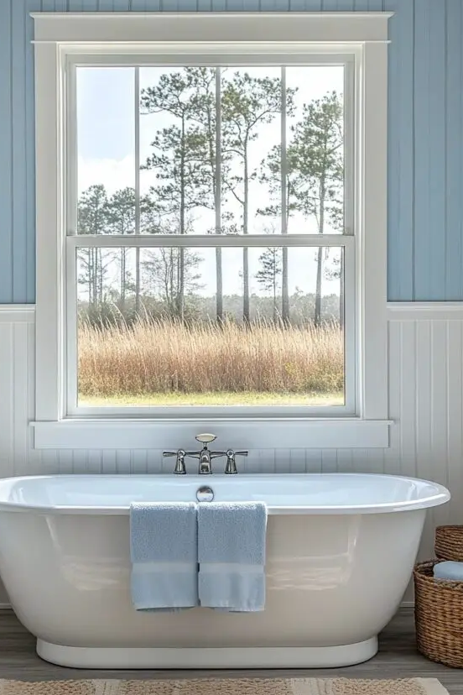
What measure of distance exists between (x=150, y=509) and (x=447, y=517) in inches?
59.4

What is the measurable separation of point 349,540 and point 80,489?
1.17 meters

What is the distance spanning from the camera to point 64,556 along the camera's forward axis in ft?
8.55

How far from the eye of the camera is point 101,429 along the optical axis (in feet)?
11.0

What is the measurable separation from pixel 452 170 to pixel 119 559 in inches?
85.4

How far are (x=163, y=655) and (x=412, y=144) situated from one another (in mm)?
2336

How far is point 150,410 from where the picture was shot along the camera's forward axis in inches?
136

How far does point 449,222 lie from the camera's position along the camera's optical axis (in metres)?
3.42

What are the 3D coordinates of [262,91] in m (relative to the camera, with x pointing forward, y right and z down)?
(3.50, 0.14, -1.15)

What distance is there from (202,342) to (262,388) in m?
0.34

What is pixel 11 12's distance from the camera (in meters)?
3.35

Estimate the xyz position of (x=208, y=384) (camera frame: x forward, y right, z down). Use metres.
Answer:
(3.49, -0.10, 0.17)

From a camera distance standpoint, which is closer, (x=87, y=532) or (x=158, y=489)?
(x=87, y=532)

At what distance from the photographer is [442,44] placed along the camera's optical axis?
3396 millimetres

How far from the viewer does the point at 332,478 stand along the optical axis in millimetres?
3206

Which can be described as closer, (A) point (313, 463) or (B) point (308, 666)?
(B) point (308, 666)

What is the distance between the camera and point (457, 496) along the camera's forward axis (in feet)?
11.2

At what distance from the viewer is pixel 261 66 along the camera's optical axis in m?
3.49

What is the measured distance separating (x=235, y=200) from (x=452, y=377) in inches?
49.3

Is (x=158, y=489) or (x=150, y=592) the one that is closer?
(x=150, y=592)

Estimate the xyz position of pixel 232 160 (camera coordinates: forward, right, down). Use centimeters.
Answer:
(350, 1, -84)
